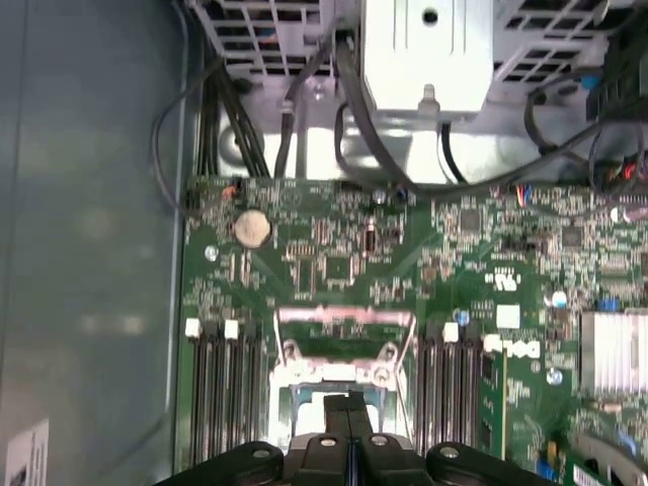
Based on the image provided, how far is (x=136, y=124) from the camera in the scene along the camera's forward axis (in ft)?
0.57

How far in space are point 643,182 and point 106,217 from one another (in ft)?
0.89

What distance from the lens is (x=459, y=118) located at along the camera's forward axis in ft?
0.51

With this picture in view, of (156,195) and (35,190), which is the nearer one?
(35,190)

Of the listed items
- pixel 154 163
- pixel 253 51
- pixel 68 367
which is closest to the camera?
pixel 68 367

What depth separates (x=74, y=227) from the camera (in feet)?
0.43

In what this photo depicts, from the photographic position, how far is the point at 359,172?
0.792 feet

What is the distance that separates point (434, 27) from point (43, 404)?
7.23 inches

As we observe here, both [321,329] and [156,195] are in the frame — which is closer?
[156,195]

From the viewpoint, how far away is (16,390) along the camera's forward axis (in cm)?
10.9

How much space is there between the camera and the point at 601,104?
0.18m

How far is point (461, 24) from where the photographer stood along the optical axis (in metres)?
0.15

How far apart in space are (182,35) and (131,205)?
4.37 inches

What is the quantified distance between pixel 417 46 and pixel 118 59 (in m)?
0.12

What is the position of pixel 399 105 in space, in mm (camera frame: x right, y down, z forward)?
(29, -53, 149)

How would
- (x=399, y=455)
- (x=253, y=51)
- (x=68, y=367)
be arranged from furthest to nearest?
1. (x=253, y=51)
2. (x=68, y=367)
3. (x=399, y=455)

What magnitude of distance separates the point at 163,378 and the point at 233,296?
0.06m

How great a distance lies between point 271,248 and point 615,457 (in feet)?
0.62

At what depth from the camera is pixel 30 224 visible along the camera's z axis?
0.368 feet

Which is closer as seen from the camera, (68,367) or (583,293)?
(68,367)

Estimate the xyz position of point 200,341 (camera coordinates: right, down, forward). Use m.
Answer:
(-0.066, 0.051, 0.218)

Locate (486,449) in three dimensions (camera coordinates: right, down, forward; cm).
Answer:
(8.4, 10.3, 20.4)

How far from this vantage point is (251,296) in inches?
8.92
